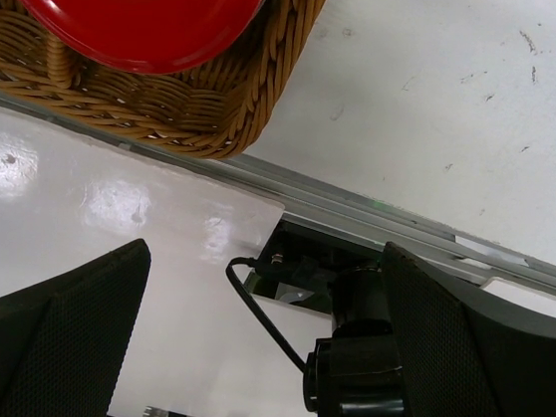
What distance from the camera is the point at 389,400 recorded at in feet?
0.787

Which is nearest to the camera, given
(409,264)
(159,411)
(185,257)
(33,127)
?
(409,264)

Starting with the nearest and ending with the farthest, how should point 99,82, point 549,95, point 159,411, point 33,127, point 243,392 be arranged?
point 99,82 → point 549,95 → point 33,127 → point 243,392 → point 159,411

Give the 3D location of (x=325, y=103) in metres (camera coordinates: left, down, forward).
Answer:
(-0.031, -0.070, 0.256)

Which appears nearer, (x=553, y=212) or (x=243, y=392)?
(x=553, y=212)

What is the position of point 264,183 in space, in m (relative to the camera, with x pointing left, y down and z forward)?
(0.011, -0.020, 0.312)

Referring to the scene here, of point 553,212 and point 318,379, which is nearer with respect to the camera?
point 318,379

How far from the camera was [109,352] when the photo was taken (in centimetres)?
11.7

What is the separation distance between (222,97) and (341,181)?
0.371ft

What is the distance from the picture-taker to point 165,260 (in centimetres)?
37.6

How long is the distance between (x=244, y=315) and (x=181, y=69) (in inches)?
14.40

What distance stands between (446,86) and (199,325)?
359mm

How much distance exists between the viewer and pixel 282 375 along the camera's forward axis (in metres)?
0.525

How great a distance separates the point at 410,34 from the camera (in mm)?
223

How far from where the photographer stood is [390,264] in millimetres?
136

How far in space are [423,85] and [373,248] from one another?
15.1 centimetres

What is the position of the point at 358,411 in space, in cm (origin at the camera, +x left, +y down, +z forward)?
(-5.0, 12.7, 24.2)

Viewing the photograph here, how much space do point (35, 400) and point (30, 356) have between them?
10 mm

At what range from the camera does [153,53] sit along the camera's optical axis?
3.70 inches

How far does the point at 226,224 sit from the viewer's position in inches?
13.24

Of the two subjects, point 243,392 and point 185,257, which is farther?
point 243,392

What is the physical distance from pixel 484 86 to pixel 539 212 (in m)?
0.126

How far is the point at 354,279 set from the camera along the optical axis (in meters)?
0.334
